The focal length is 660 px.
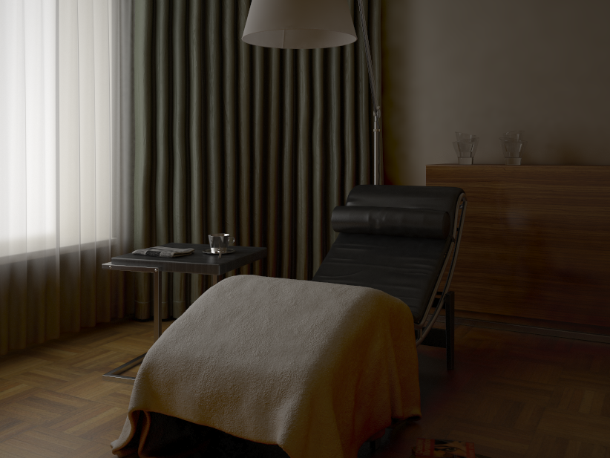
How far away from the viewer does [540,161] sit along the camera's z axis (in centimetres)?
388

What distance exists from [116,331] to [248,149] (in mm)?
1251

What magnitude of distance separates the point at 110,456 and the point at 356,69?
271 cm

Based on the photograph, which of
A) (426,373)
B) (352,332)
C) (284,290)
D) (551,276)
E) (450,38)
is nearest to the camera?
(352,332)

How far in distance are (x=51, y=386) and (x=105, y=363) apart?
0.33m

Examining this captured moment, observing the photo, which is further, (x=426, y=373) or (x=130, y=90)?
(x=130, y=90)

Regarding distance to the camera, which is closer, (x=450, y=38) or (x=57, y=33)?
(x=57, y=33)

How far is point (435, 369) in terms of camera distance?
9.93 ft

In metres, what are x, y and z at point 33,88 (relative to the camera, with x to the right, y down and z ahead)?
(-1.33, -0.68, 3.13)

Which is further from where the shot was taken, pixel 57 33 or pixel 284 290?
pixel 57 33

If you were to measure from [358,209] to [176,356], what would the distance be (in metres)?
1.38

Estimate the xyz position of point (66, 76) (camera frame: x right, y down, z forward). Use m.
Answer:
(-1.23, -0.78, 3.30)

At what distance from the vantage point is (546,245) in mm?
3497

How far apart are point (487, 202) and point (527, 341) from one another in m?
0.75

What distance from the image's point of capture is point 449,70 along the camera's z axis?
160 inches

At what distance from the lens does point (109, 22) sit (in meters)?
3.53

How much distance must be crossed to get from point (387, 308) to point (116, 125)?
6.85 feet

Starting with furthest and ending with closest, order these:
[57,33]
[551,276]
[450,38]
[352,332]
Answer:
[450,38]
[551,276]
[57,33]
[352,332]

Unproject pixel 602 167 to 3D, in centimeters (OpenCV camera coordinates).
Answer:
(151, -31, 332)

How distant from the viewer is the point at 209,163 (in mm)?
3802

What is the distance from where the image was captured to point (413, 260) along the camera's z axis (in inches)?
118

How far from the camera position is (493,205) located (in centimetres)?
360

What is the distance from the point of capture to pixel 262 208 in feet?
13.1
